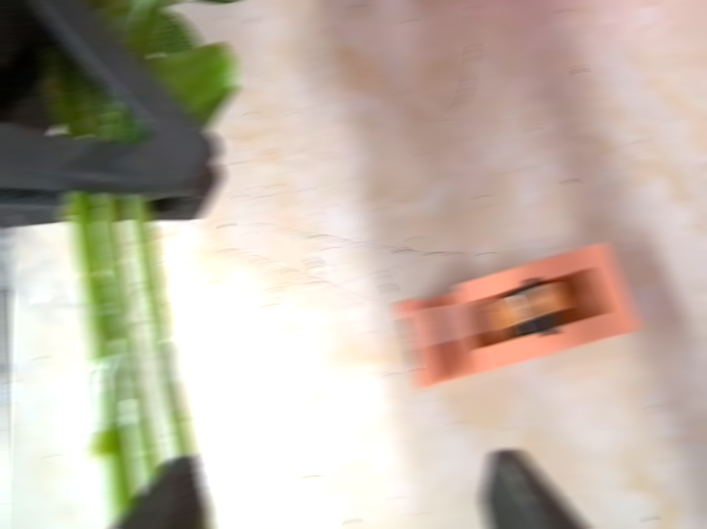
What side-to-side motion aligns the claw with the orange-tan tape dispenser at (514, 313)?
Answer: Something like 9.1 cm to the right.
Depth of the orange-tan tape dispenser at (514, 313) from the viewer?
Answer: I'd say 25.6 cm.
